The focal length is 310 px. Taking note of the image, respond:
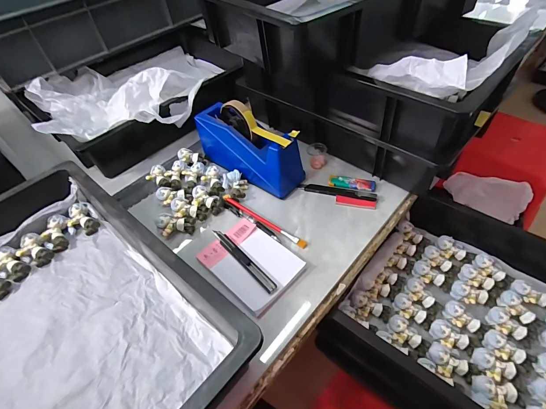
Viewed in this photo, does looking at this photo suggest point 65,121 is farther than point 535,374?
Yes

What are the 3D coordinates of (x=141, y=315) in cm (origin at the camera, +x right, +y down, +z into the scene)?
(-17.3, 14.6, 41.2)

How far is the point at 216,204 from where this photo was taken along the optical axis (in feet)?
1.690

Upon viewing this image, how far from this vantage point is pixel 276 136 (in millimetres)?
484

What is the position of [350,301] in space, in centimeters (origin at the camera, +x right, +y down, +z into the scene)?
(12.8, 16.0, 50.0)

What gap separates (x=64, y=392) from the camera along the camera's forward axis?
36.7 centimetres

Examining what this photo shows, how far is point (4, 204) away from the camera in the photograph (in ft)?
1.804

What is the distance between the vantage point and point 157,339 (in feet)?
1.277

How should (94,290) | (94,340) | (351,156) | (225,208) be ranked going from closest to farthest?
(94,340) < (94,290) < (225,208) < (351,156)

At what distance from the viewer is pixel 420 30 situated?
0.542 metres

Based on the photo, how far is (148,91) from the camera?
25.46 inches

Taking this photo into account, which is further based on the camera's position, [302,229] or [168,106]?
[168,106]

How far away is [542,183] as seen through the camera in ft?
3.117

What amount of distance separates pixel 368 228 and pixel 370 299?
0.127 m

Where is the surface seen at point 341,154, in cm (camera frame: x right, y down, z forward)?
(13.5, -9.8, 59.9)

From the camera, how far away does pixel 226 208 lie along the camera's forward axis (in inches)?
20.84

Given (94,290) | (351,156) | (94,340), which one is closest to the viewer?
(94,340)

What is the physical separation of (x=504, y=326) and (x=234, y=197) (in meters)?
0.466

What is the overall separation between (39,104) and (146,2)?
31.6cm

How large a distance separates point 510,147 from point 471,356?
843mm

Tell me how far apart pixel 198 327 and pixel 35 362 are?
8.33 inches

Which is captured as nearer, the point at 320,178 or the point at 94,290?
the point at 94,290

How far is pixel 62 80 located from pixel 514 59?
828mm
